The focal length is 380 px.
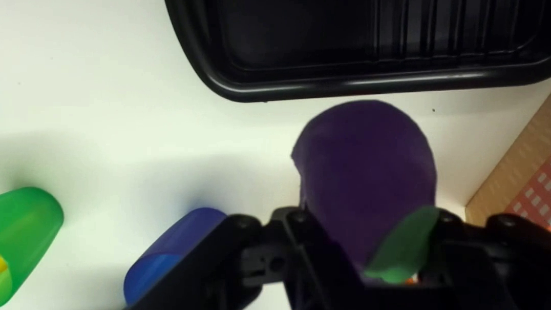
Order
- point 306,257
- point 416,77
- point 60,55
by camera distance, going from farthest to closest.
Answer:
point 60,55, point 416,77, point 306,257

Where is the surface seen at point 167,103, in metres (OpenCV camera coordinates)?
(-0.084, -0.040, 0.290)

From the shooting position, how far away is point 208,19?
0.25 meters

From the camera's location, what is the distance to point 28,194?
1.046 ft

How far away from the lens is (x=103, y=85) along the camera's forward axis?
290 millimetres

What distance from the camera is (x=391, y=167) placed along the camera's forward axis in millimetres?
126

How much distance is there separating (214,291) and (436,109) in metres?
0.23

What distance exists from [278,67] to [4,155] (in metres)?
0.25

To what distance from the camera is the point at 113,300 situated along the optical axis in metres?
0.38

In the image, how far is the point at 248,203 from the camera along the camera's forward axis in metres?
0.32

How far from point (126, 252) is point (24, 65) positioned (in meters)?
0.18

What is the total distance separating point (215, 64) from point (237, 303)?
0.18m

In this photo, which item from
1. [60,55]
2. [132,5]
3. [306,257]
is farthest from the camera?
[60,55]

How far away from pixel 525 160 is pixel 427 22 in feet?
0.35

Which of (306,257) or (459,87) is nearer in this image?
(306,257)

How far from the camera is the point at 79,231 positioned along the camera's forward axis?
350 millimetres

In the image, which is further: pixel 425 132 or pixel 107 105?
pixel 107 105

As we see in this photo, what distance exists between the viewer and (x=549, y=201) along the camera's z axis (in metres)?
0.20

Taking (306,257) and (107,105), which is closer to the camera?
(306,257)

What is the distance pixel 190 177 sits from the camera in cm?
31.4

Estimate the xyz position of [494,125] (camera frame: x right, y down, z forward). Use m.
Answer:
(0.156, -0.021, 0.267)

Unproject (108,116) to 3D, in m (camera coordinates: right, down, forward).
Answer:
(-0.134, -0.031, 0.300)

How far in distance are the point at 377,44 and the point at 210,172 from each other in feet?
0.53
